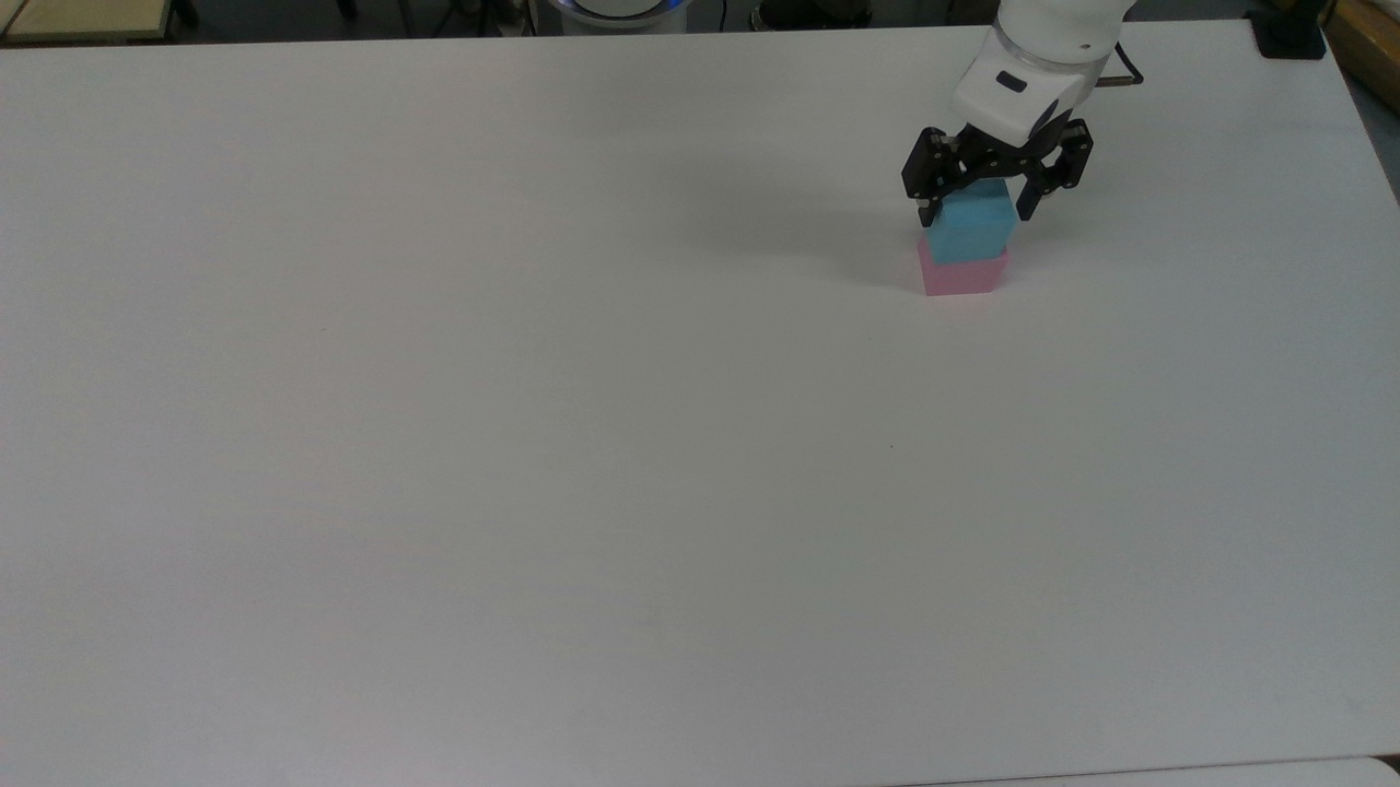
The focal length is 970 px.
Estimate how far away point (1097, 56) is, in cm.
69.3
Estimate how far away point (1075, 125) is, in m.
0.819
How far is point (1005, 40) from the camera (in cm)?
70.8
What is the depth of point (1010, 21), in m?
0.699
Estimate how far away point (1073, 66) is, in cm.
69.4
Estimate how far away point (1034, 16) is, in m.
0.679
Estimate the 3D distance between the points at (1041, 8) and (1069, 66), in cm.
4.9
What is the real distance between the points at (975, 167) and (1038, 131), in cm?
7.0
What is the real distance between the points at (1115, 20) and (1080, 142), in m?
0.150
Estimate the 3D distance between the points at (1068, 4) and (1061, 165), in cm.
22.5
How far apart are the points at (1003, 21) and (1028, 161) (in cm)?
14.3
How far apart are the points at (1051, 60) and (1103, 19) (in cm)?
4.2
